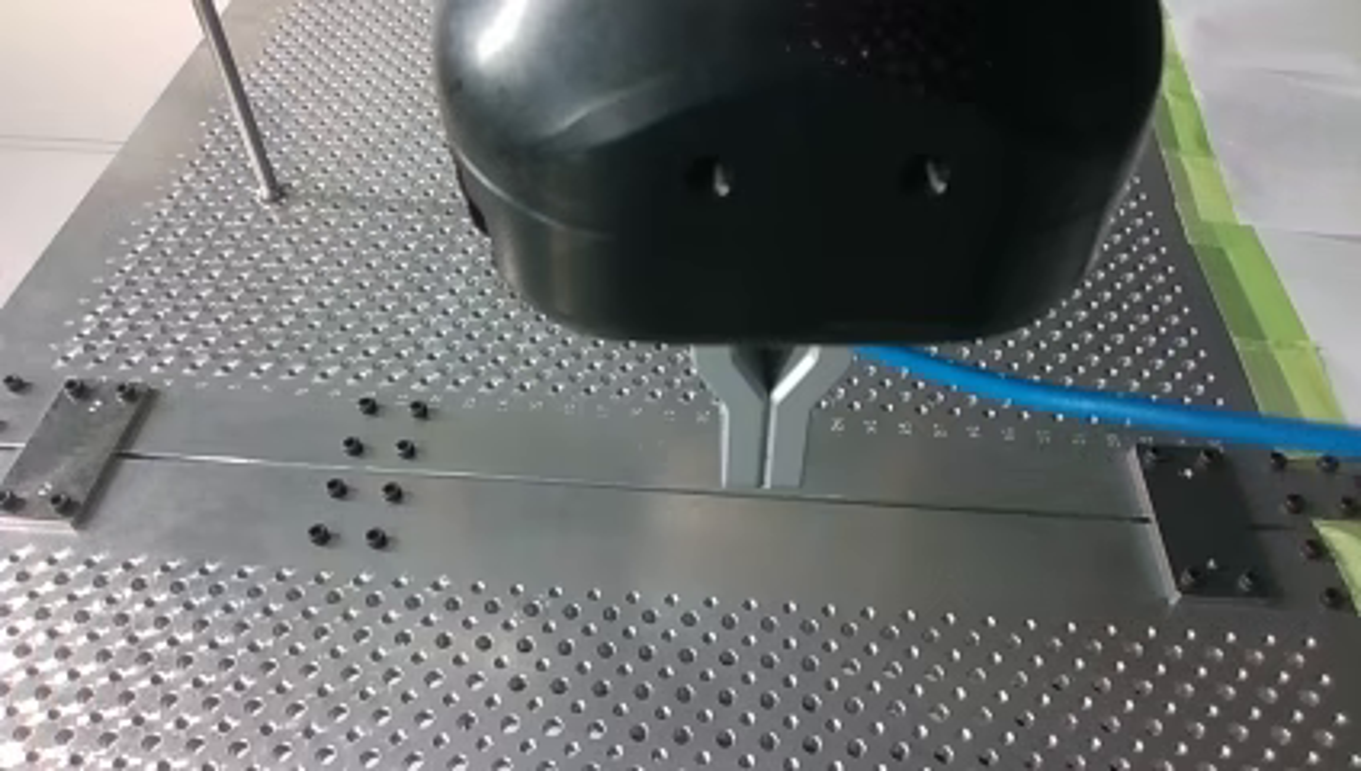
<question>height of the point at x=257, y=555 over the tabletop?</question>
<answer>About 0.0 centimeters.</answer>
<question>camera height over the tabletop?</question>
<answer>About 43.9 centimeters.</answer>
